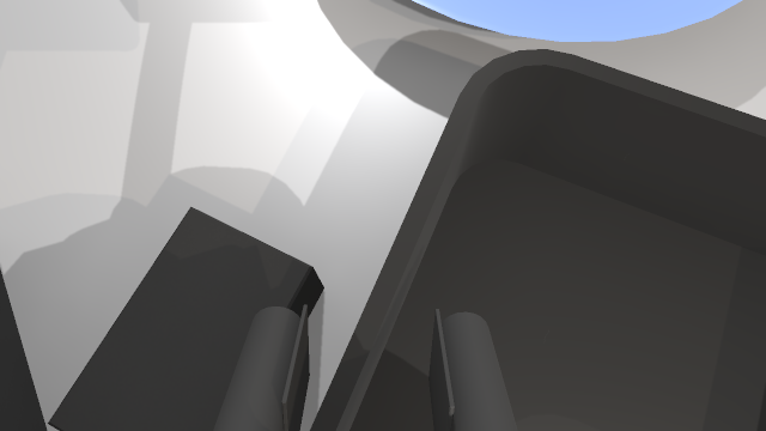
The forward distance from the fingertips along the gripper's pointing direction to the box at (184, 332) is 1.8cm.
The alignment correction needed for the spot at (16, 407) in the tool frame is 10.7cm to the left and 3.9cm down.
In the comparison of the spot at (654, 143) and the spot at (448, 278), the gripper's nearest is the spot at (448, 278).
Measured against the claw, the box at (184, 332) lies left.
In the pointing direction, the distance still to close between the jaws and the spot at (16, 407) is 1.7cm.
